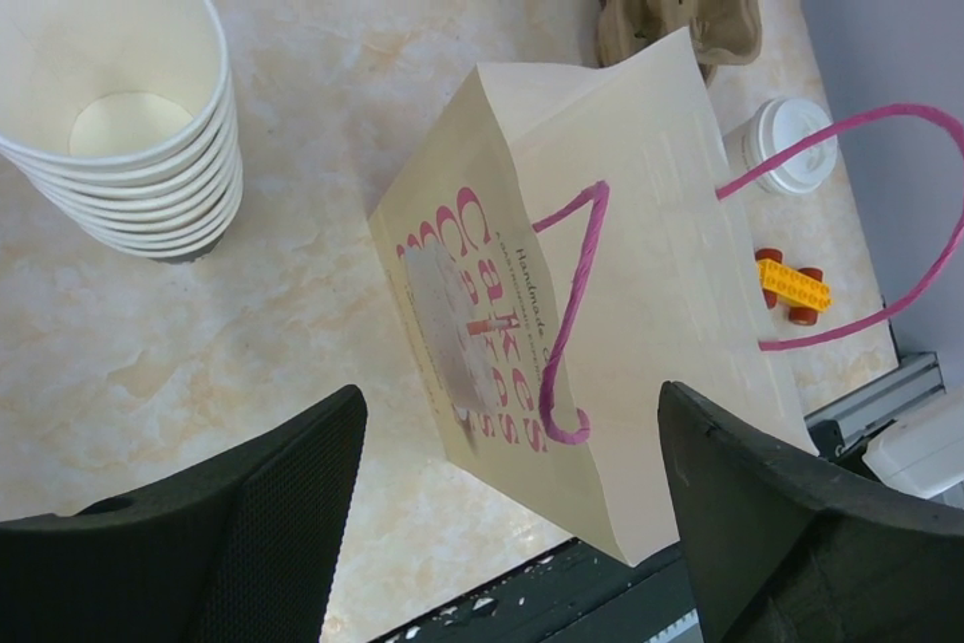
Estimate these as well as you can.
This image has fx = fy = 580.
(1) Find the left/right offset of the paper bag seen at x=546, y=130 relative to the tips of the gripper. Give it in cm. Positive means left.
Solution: -1.4
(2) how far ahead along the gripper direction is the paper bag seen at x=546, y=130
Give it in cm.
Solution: 12.2
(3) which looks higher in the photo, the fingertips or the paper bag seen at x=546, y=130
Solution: the paper bag seen at x=546, y=130
